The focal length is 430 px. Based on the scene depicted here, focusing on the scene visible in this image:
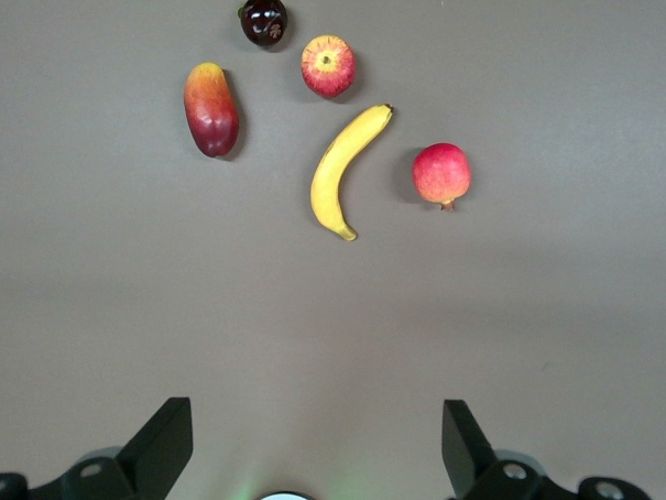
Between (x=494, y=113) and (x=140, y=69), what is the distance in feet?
1.642

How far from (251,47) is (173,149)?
18.1 cm

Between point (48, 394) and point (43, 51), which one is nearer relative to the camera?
point (43, 51)

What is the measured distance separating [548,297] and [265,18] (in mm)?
547

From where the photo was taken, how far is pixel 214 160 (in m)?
0.626

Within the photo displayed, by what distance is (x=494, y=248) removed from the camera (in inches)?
24.20

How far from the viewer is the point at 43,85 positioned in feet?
2.048

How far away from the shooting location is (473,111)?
0.587m

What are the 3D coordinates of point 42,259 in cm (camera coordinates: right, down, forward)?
(-45.2, 1.5, 66.9)

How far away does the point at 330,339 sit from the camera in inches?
25.89

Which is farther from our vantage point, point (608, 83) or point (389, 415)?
point (389, 415)

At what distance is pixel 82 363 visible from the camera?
69.6 centimetres

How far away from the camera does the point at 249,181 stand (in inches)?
24.71

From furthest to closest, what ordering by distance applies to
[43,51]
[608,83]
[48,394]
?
[48,394] → [43,51] → [608,83]

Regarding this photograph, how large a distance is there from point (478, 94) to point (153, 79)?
1.492 feet

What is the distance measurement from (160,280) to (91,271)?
0.358ft

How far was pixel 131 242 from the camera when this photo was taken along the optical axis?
655 mm

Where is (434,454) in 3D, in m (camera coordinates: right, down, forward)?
(0.164, 0.331, 0.676)

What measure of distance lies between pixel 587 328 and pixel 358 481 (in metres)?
0.438

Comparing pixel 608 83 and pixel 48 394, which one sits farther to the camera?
pixel 48 394

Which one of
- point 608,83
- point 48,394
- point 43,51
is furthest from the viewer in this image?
point 48,394

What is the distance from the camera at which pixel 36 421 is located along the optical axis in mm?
719

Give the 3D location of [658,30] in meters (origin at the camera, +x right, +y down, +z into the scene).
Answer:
(0.427, -0.288, 0.553)
